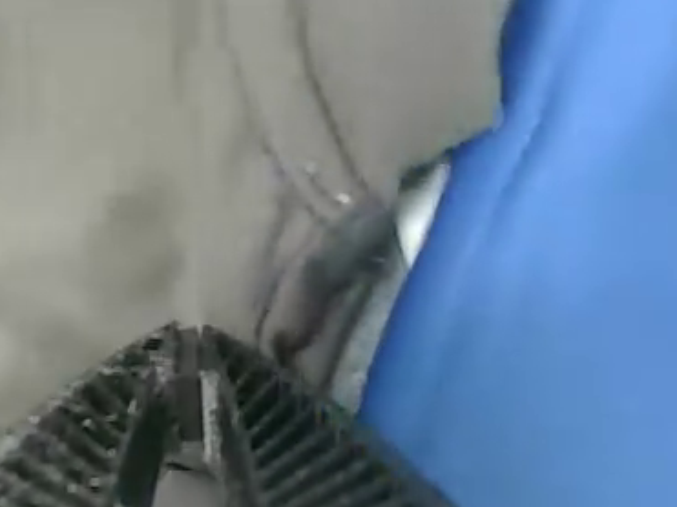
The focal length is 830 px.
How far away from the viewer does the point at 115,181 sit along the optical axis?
0.399 feet

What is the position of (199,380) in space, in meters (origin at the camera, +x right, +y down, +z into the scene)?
(-0.020, 0.019, 0.120)

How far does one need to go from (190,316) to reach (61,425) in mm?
32

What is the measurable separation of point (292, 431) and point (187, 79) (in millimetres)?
53

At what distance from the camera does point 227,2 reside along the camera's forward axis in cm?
11.7

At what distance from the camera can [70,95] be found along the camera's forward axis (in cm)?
11.9

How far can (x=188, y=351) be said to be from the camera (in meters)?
0.123

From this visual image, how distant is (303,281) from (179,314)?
2.1 cm

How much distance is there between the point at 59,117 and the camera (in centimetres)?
11.9

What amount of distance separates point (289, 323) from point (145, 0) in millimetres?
53

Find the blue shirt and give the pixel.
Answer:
(661, 181)

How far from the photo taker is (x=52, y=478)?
0.306 feet

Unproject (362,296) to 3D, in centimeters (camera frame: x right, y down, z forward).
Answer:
(0.4, 0.7, 13.1)

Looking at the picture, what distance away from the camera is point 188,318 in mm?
130

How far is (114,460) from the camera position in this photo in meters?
0.097
